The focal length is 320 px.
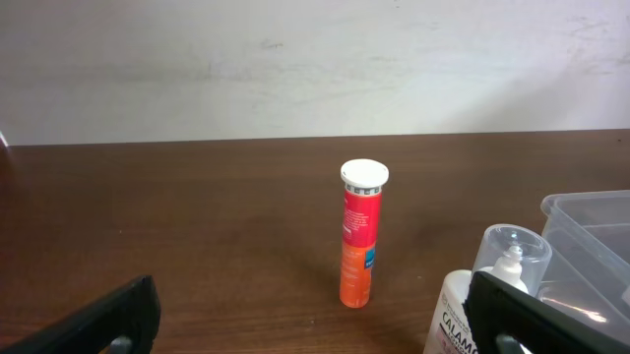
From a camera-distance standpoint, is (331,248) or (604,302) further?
(331,248)

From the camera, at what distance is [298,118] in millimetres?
622

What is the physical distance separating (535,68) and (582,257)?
49.6cm

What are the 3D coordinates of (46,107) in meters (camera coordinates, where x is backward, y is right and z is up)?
(-0.587, -0.501, 0.131)

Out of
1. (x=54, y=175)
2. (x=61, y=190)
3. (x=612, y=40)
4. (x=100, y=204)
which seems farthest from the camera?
(x=612, y=40)

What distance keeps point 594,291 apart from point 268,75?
527 millimetres

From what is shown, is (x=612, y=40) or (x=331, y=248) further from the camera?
(x=612, y=40)

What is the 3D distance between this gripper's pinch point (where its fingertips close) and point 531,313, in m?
0.06

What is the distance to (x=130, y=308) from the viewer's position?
81 mm

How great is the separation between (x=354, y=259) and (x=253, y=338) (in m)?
0.11

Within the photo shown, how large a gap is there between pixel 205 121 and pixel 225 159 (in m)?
0.11

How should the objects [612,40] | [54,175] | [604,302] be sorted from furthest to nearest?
[612,40]
[54,175]
[604,302]

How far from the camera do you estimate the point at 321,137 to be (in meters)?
0.64

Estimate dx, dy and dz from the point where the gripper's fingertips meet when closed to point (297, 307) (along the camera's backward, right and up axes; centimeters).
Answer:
(-20.1, -1.6, -8.7)

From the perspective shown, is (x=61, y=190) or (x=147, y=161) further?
(x=147, y=161)

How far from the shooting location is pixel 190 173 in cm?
51.8

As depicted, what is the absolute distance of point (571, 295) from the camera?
25.5 cm

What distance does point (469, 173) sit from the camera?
1.661ft

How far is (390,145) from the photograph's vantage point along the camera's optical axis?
60.3cm

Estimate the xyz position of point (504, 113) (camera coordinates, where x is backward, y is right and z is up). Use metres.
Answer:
(-0.638, 0.379, 0.130)

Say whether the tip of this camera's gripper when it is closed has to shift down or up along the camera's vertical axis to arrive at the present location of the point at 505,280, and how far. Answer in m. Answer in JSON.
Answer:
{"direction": "down", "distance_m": 0.022}

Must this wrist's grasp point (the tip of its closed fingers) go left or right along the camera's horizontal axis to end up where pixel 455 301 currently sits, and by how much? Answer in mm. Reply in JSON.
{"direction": "right", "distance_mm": 86}

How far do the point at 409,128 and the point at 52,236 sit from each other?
598 millimetres

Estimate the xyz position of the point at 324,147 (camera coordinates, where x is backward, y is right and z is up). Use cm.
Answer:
(-60.3, 1.5, 5.8)

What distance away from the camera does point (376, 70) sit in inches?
23.01

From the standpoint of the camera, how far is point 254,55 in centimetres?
56.2

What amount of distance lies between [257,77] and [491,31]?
0.42 m
